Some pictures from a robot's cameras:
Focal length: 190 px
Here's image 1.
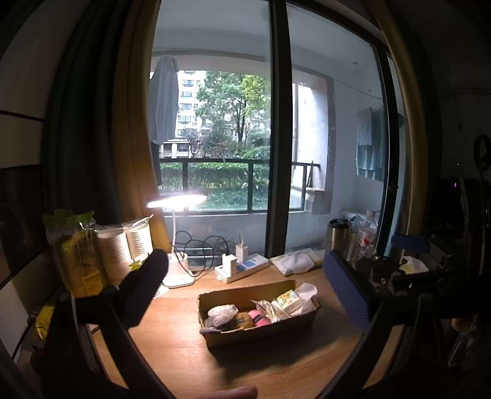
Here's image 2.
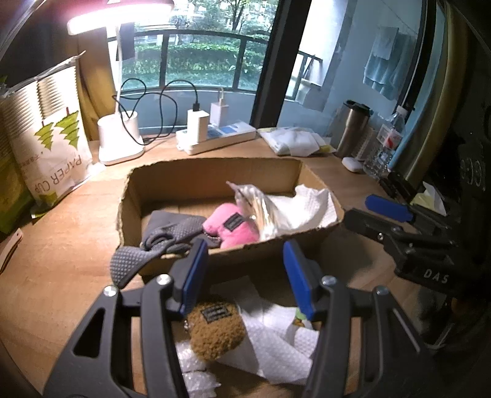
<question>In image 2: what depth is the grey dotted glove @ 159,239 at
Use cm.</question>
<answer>15.9 centimeters</answer>
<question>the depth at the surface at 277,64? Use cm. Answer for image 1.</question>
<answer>63.7 centimeters</answer>
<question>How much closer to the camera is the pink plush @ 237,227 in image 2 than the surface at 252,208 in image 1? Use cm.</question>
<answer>59.6 centimeters</answer>
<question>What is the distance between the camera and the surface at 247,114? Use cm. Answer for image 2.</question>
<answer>62.8 centimeters</answer>
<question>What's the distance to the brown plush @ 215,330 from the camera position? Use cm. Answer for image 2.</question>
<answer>12.3 centimeters</answer>
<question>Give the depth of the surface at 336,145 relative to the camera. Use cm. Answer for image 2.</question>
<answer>48.2 centimeters</answer>
